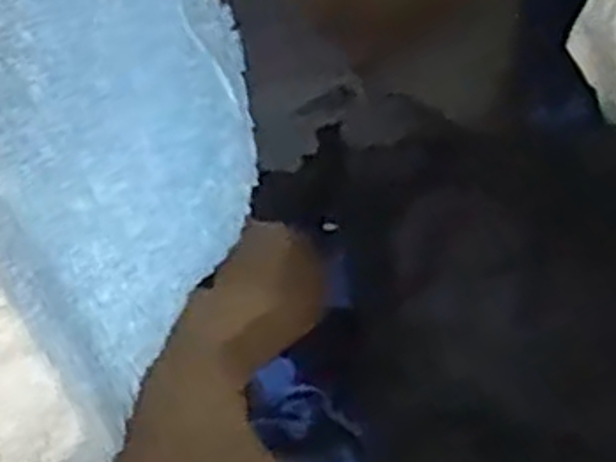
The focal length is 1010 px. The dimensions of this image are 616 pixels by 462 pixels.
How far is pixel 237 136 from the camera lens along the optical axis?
22.81 inches

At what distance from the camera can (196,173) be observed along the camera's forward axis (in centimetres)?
53.6

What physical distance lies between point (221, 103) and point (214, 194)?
55 millimetres

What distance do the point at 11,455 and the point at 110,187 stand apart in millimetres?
168

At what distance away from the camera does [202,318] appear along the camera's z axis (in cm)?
74.7

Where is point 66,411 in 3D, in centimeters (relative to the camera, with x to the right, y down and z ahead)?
(-12.8, 9.5, 52.6)

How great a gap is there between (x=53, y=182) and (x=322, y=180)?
1.087 feet

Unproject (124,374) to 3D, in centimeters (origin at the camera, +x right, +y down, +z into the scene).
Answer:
(-9.8, 7.5, 53.1)

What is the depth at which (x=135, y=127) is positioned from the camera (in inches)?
20.08

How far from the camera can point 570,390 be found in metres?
0.617

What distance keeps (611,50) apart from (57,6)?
37.9 cm

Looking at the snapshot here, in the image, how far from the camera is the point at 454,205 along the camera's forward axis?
631 millimetres

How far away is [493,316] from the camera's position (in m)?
0.625

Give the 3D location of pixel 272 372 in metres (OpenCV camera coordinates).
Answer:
(-0.024, 0.084, 0.622)

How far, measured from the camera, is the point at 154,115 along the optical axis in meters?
0.521

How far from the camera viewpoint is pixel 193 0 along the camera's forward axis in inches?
23.07
